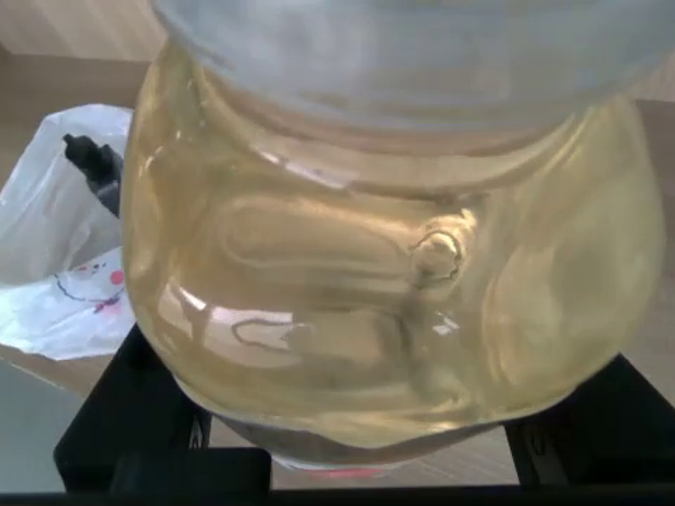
Q: closest to cam between the spot at pixel (69, 347) and the spot at pixel (55, 159)?
A: The spot at pixel (69, 347).
Q: Can you tell how far the spot at pixel (24, 196) is from the camera?
A: 524mm.
Q: how far between the spot at pixel (24, 259) and the spot at pixel (55, 159)
A: 129mm.
Q: How far is the spot at pixel (483, 447) from me, looking through this camera?
A: 376mm.
Q: Depth to the spot at pixel (16, 65), please.
A: 787mm.
